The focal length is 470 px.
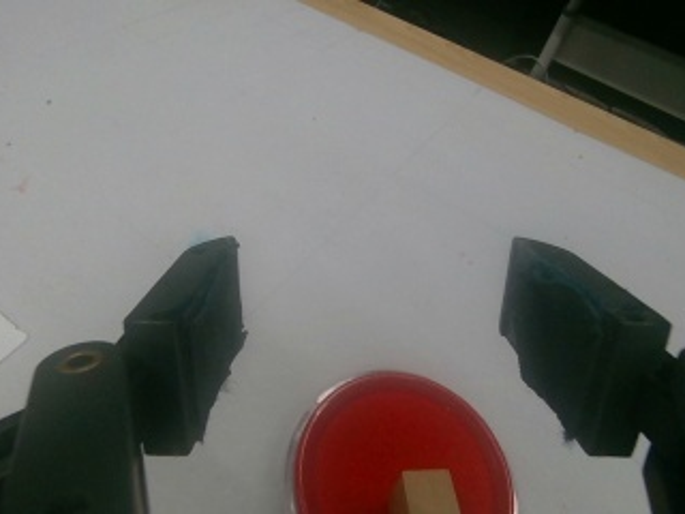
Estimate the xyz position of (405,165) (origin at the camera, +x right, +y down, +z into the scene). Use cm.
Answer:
(3.9, -5.7, 29.1)

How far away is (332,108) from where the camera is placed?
0.319m

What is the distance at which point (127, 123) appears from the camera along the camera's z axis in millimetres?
273

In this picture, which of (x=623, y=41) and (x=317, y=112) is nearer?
(x=317, y=112)

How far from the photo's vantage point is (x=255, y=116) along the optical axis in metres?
0.298

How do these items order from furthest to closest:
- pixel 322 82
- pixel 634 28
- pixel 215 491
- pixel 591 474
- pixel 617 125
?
pixel 634 28, pixel 617 125, pixel 322 82, pixel 591 474, pixel 215 491

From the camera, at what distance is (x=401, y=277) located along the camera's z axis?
233 mm

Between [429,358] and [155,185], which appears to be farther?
[155,185]

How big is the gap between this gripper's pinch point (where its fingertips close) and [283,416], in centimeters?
9.0

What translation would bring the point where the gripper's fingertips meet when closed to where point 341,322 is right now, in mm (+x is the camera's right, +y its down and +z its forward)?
(-8, 23, 97)

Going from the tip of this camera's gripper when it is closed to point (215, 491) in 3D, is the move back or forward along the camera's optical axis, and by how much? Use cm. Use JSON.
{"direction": "forward", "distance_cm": 4.5}

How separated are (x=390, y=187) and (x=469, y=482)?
0.545 ft

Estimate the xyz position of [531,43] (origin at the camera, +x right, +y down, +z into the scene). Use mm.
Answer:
(592, -667, 1457)

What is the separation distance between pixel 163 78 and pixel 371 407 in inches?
10.20

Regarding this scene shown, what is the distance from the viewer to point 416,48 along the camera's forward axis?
1.416 feet

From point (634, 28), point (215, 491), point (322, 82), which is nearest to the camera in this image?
point (215, 491)

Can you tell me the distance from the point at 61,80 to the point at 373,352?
26.1 cm

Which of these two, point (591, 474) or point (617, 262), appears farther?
point (617, 262)

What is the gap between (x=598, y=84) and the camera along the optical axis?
56.65 inches

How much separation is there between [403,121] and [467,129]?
47 millimetres

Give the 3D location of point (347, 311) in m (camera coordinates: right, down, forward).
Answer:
(0.002, 0.025, 0.214)

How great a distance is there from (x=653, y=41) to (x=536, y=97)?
1.196 meters

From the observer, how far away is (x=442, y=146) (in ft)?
1.020

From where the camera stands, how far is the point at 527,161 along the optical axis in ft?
1.039

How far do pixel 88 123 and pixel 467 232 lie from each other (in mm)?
227

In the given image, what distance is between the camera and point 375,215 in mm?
258

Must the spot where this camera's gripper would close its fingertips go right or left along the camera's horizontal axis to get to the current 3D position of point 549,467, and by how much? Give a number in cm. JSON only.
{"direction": "right", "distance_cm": 7.4}
